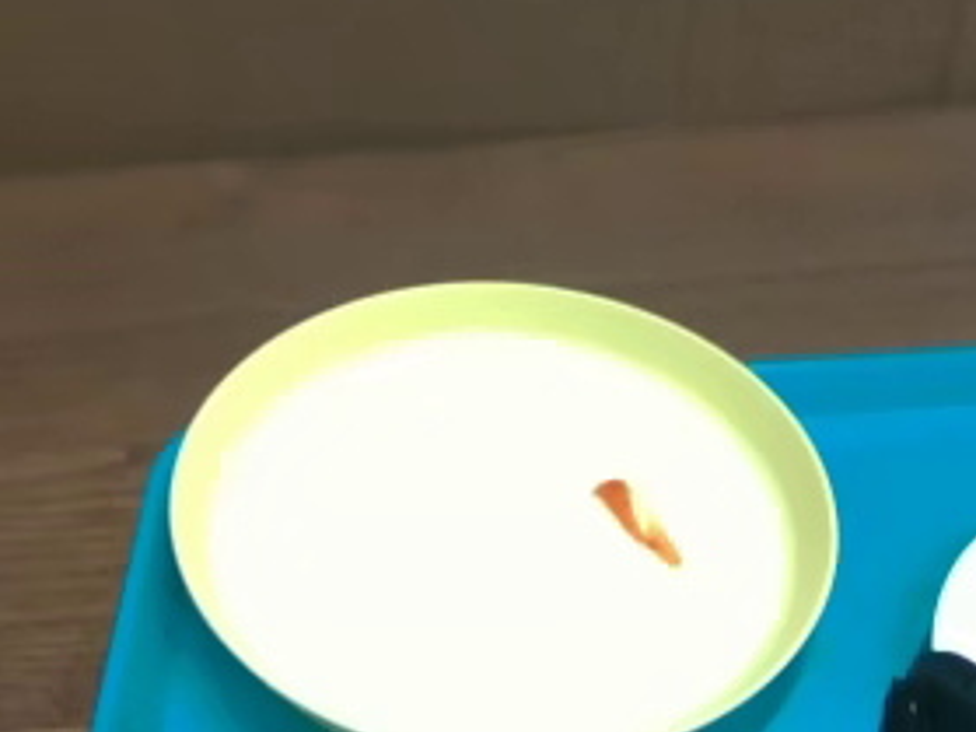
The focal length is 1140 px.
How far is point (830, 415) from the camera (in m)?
0.381
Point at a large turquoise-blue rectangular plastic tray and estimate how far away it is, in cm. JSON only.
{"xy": [956, 432], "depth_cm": 37.0}
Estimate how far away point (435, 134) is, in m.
0.622
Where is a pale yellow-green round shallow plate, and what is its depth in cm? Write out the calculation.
Position in the image: (508, 628)
Edge pixels: (173, 527), (834, 527)
Size in the image = 834 - 173 = 661 px
Physical size: about 18.2 cm
Distance from the camera = focal length * physical size / size in the image = 1140 * 18.2 / 661 = 31.4 cm
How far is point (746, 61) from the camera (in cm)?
59.9
